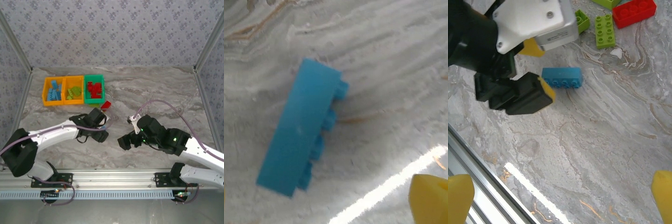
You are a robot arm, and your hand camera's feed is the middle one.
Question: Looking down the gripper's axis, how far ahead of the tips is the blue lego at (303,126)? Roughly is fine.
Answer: about 0.03 m

